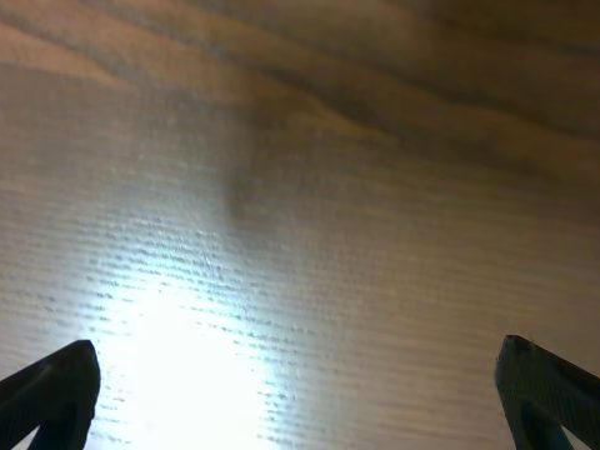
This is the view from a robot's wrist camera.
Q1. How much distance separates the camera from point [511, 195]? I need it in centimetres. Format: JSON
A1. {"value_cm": 16.4}

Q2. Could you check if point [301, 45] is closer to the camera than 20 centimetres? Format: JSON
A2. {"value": true}

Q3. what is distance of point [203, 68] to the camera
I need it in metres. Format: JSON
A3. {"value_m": 0.150}

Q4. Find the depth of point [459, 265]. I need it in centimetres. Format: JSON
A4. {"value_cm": 16.8}

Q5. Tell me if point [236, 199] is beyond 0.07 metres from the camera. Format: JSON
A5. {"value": true}

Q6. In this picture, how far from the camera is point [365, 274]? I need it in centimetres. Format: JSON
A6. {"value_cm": 16.7}

